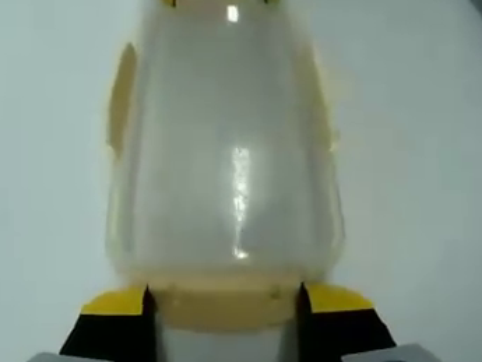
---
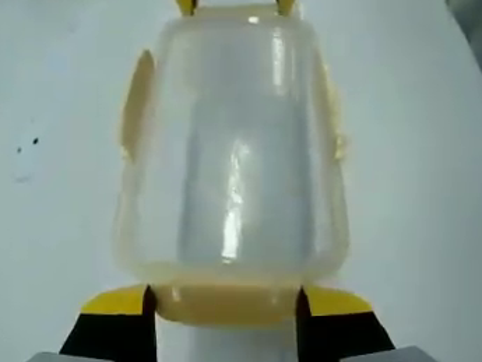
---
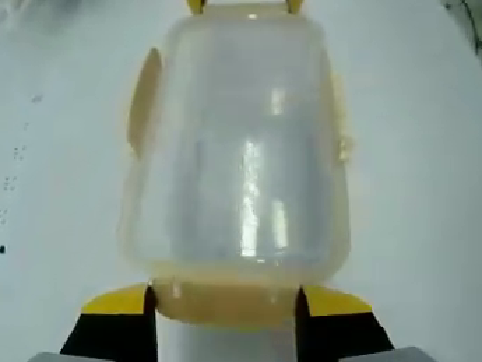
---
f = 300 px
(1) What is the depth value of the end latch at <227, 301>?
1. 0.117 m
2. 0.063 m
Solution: 1. 0.117 m
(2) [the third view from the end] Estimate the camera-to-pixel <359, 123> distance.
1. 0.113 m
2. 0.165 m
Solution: 2. 0.165 m
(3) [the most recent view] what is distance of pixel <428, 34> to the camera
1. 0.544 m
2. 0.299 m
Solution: 2. 0.299 m
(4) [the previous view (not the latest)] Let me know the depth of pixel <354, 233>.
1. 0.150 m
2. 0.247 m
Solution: 2. 0.247 m
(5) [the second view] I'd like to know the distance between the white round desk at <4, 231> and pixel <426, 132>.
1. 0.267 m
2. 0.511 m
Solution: 2. 0.511 m
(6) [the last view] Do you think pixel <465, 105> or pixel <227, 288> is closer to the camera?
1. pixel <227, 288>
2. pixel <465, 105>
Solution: 1. pixel <227, 288>
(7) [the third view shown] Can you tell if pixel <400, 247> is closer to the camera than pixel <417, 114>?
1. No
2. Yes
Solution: 2. Yes
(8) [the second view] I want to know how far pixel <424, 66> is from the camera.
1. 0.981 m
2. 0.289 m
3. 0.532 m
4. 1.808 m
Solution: 2. 0.289 m
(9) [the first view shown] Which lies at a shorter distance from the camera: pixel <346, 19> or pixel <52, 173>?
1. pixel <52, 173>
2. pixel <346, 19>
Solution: 1. pixel <52, 173>
